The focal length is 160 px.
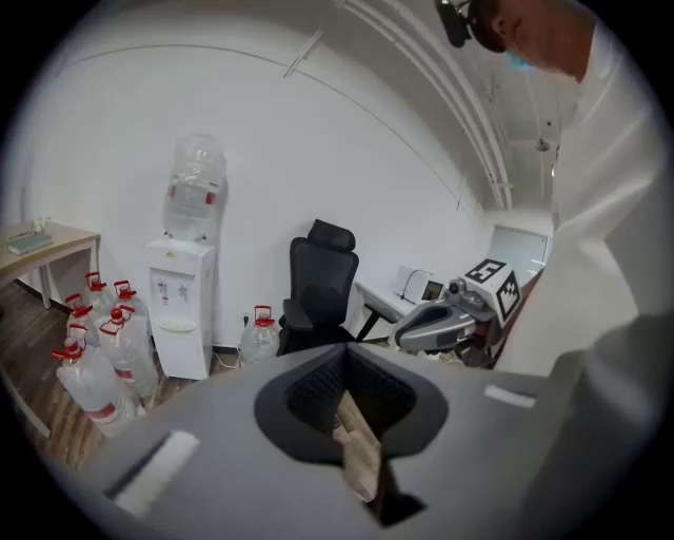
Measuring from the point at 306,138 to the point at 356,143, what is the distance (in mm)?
402

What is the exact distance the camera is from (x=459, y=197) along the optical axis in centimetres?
194.1

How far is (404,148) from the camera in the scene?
1.27 meters

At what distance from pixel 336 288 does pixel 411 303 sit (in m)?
0.62

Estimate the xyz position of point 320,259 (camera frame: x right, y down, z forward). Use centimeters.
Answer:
(-12.8, -5.9, 106.6)

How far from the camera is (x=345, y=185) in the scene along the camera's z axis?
3.655ft

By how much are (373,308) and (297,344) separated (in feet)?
1.71

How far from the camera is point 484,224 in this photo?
8.892 ft

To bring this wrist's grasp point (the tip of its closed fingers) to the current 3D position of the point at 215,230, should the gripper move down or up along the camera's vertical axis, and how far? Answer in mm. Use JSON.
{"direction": "up", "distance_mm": 274}

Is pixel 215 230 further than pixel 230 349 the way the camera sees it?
No

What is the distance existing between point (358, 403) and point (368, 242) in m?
1.31

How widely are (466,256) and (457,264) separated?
0.37m

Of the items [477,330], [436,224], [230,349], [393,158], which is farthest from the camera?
[436,224]

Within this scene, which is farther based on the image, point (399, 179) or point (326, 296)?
point (399, 179)

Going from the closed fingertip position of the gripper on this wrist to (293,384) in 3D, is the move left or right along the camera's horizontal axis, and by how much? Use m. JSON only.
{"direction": "left", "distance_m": 0.029}

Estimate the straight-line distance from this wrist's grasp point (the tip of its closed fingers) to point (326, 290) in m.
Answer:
1.00

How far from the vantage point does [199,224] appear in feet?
1.99

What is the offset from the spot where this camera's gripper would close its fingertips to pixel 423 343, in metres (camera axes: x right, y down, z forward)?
(0.098, 0.040, 0.065)

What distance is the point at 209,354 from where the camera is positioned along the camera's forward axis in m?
0.83

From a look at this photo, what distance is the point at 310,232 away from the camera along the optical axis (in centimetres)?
100.2

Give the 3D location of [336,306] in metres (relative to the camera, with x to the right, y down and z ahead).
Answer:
(-0.022, 0.275, 1.136)

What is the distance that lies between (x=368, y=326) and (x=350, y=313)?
0.47 m

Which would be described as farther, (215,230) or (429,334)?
(215,230)

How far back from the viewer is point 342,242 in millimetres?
1127

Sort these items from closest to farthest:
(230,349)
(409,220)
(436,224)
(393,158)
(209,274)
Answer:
(209,274) → (230,349) → (393,158) → (409,220) → (436,224)

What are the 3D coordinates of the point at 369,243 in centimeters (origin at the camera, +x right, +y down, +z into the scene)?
(25.6, -22.2, 135.0)

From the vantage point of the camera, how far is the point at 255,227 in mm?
916
